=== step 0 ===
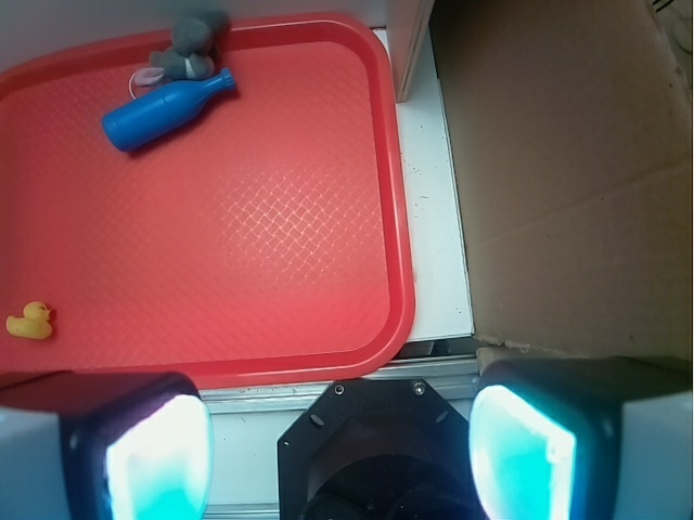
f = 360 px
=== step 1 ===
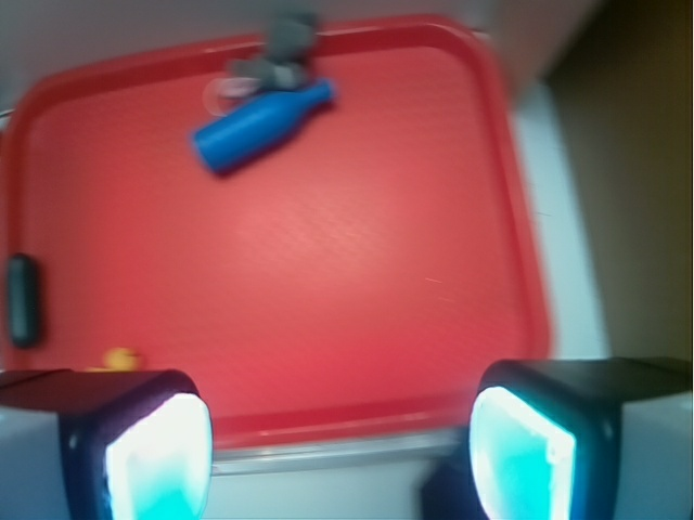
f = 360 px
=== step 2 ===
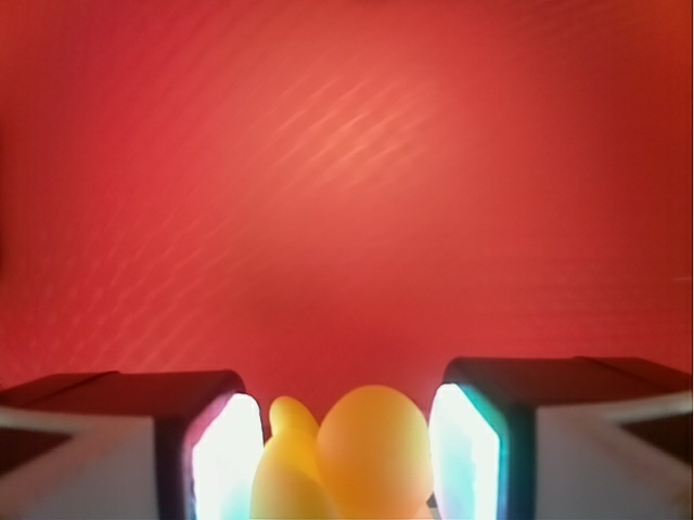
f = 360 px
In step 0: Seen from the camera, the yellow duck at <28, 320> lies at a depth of 11in.
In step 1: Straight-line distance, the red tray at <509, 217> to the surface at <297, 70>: 8in.
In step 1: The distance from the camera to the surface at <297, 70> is 11in.
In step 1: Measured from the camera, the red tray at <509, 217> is 11in away.
